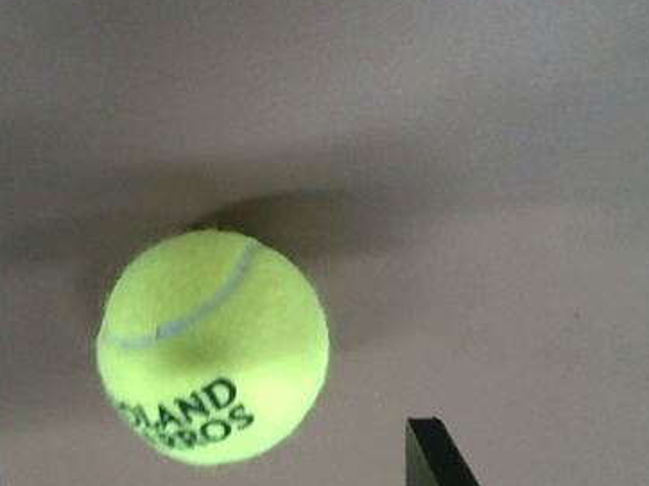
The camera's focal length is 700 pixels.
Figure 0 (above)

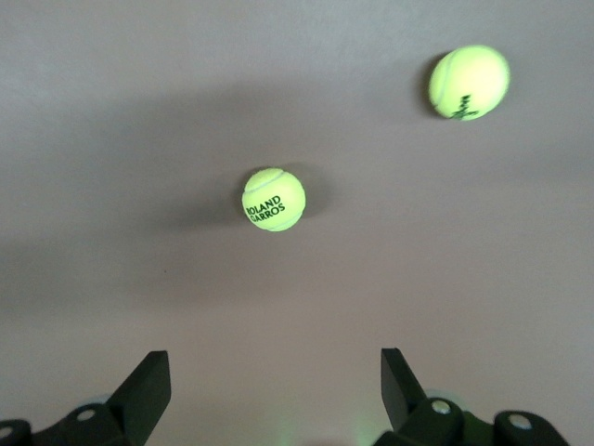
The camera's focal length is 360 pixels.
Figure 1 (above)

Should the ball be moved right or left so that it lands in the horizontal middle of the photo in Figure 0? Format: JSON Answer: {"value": "right"}
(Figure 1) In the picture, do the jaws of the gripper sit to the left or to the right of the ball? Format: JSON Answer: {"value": "left"}
